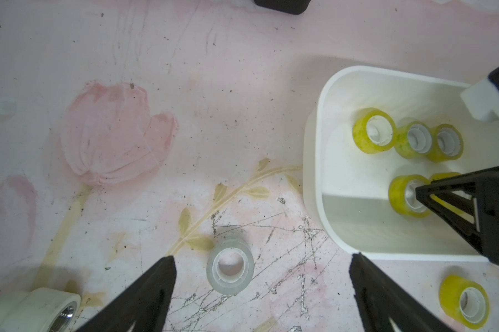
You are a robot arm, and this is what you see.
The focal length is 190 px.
Please tell me if, in the camera image, the end effector must shift up or down to be aimed at the yellow roll @ (464,302).
down
What's the approach-axis offset to the yellow roll @ (464,302) from the fingertips?
6.9cm
The yellow roll @ (464,302) is on the left or the right of the end effector?
right
